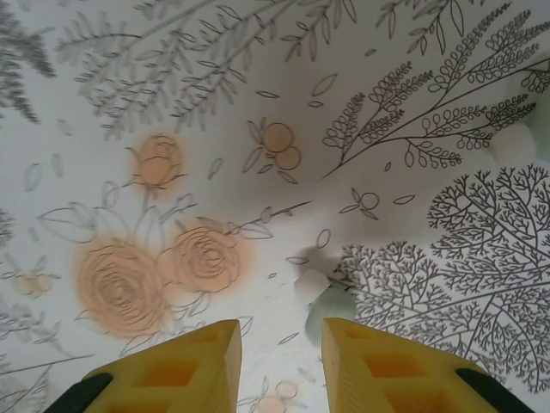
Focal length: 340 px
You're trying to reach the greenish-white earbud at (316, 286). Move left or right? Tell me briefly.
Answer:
Relative to the gripper, the greenish-white earbud at (316, 286) is on the right.
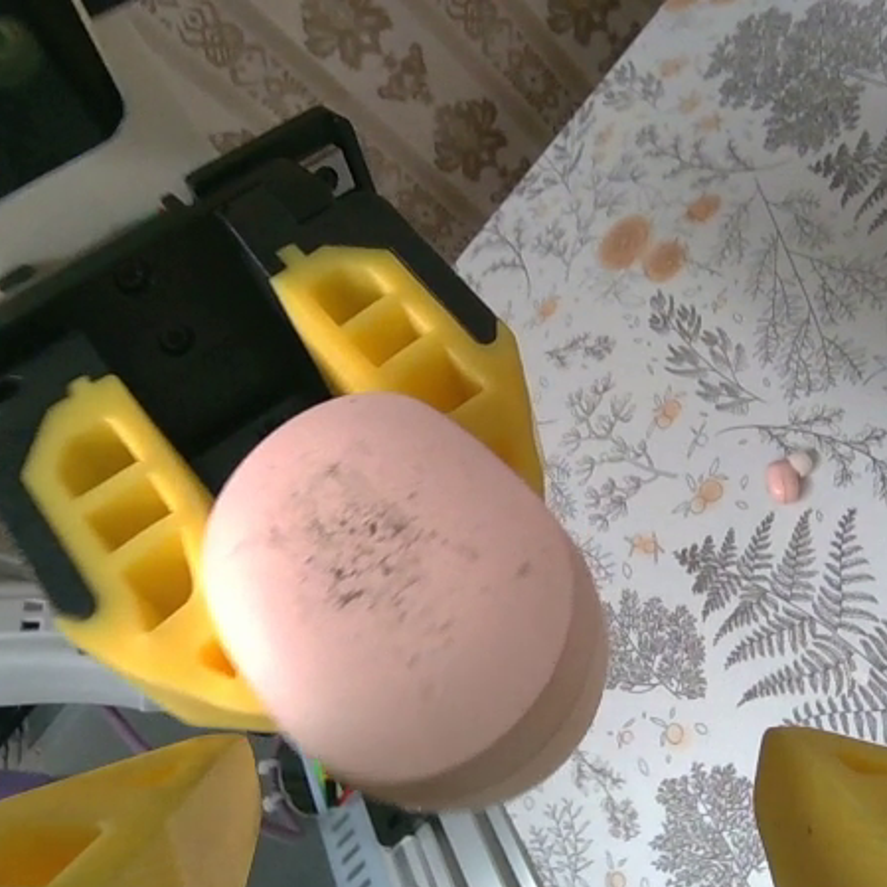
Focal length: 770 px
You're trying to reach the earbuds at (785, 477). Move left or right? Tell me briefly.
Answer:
Relative to the gripper, the earbuds at (785, 477) is on the right.
